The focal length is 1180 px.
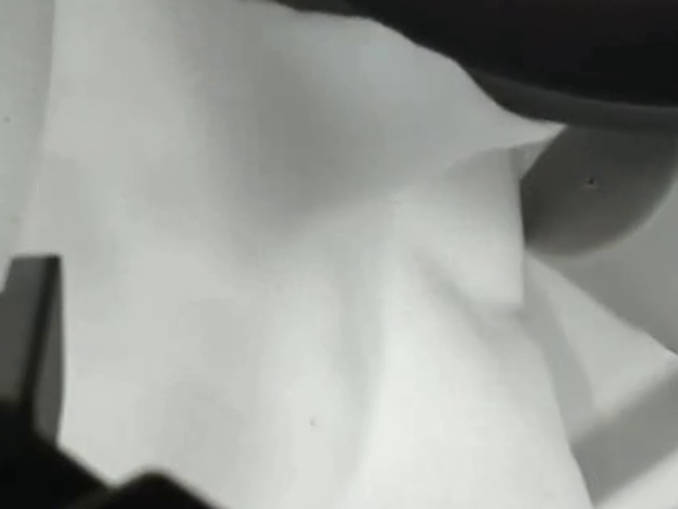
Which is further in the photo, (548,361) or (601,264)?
(548,361)

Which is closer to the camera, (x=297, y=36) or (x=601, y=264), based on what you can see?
(x=297, y=36)

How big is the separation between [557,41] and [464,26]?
0.03 meters

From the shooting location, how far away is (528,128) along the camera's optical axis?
256 millimetres

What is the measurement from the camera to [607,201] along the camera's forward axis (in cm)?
29.0

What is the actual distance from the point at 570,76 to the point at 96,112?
10.5 centimetres

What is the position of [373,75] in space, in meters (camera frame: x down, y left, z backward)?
(-0.037, -0.007, -0.248)

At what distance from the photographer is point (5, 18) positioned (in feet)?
0.88

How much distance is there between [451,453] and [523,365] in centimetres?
2.8

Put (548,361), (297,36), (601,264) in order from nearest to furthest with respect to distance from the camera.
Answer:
(297,36), (601,264), (548,361)

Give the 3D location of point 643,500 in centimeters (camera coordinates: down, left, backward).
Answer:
(6.0, -7.4, -31.4)

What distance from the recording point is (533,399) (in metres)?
0.31

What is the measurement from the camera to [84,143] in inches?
10.59

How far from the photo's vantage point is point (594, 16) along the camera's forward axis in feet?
0.95

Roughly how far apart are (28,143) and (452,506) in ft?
0.45

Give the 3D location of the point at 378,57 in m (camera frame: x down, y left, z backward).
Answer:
(-0.041, -0.008, -0.245)

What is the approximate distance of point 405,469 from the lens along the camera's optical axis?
0.995 ft

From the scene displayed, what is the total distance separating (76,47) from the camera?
0.26 meters

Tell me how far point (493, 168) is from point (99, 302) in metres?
0.10

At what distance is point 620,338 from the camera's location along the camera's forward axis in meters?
0.33

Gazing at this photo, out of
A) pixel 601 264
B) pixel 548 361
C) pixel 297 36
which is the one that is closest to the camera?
pixel 297 36

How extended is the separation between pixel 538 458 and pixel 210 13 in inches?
5.54
